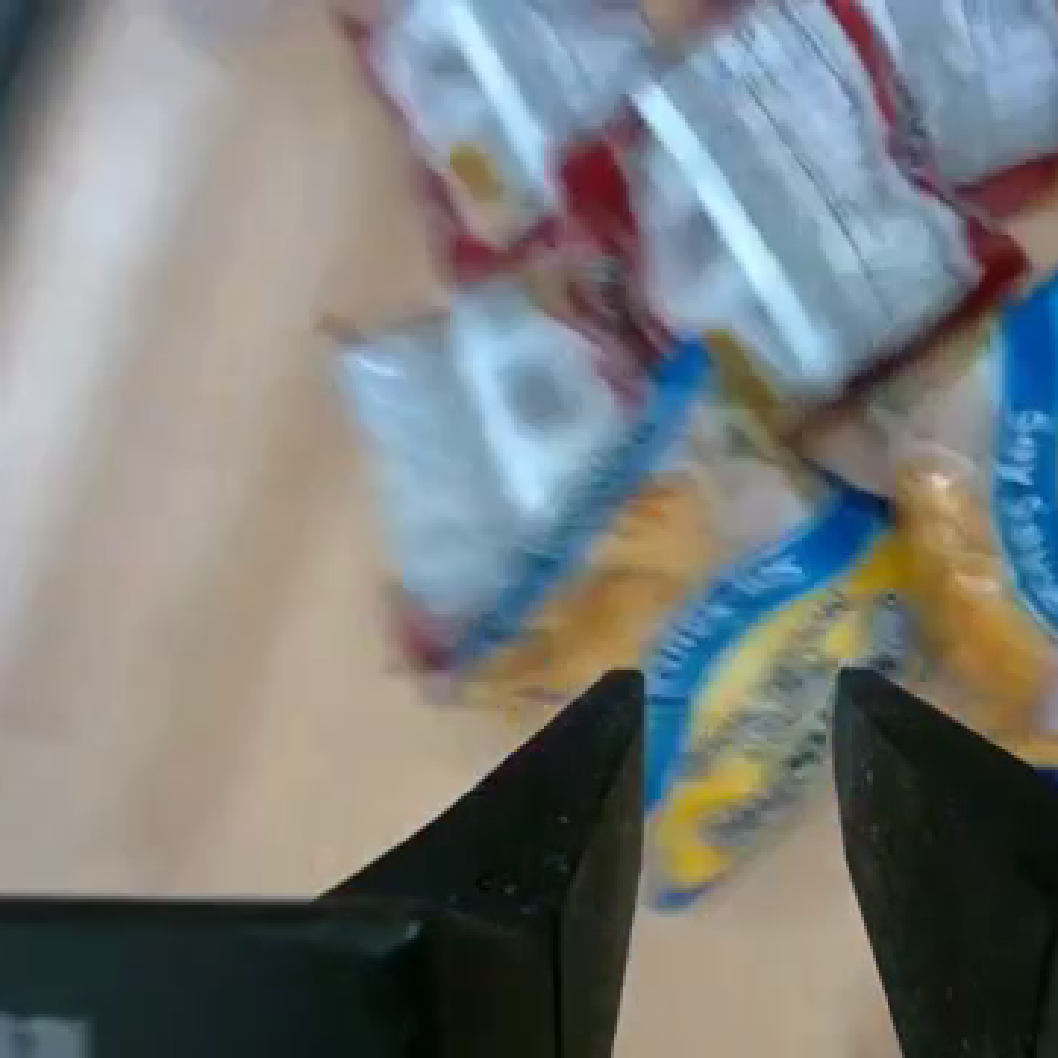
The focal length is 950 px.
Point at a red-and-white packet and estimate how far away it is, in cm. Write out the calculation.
Location: (809, 260)
Endpoints: (683, 58), (882, 367)
Apparent size = √((882 − 683)² + (367 − 58)²) = 368 px
Actual size ≈ 11.8 cm
Distance = focal length × actual size ÷ apparent size = 950 × 11.8 ÷ 368 = 30.5 cm
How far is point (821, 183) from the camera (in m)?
0.288
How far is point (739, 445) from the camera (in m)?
0.294
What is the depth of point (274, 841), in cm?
34.9
